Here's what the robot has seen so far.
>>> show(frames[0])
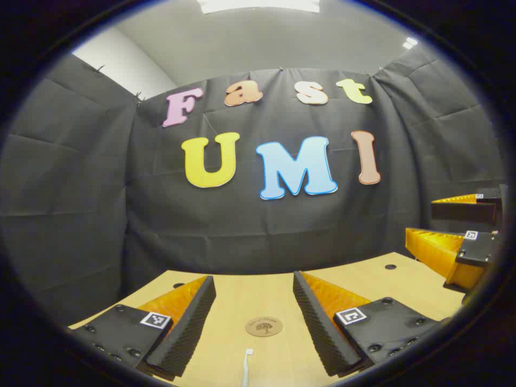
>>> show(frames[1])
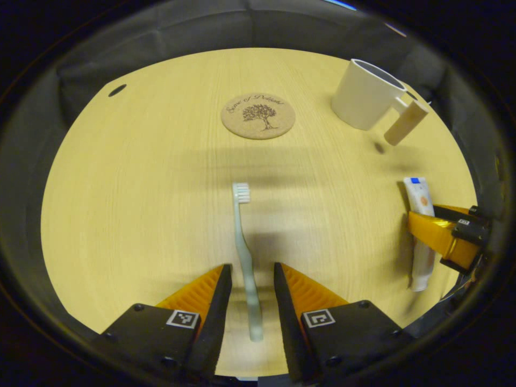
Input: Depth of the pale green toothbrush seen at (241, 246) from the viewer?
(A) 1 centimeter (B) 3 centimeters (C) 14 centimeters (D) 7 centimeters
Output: C
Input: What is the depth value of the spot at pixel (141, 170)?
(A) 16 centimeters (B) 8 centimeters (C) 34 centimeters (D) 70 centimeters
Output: A
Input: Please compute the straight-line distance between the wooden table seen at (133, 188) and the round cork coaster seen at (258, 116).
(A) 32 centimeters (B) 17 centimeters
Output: B
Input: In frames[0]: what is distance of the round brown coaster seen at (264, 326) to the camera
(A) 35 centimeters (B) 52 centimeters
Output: A
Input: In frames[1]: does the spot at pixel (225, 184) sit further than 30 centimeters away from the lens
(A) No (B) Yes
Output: A
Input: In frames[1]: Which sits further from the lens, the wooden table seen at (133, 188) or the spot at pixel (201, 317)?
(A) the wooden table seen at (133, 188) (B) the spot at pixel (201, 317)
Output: A
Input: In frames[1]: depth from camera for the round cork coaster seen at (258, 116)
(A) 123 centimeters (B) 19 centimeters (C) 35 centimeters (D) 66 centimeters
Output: B
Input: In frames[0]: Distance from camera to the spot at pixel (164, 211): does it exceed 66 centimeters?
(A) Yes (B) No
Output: A
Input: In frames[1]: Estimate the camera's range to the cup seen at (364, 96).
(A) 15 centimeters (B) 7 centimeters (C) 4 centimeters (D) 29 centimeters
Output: A
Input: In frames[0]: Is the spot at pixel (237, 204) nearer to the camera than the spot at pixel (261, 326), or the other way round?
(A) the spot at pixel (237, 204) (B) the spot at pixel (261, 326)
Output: B
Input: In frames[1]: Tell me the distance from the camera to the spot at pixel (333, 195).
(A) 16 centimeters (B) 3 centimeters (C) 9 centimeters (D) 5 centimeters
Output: A
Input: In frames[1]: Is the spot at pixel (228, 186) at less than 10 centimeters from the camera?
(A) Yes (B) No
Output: B
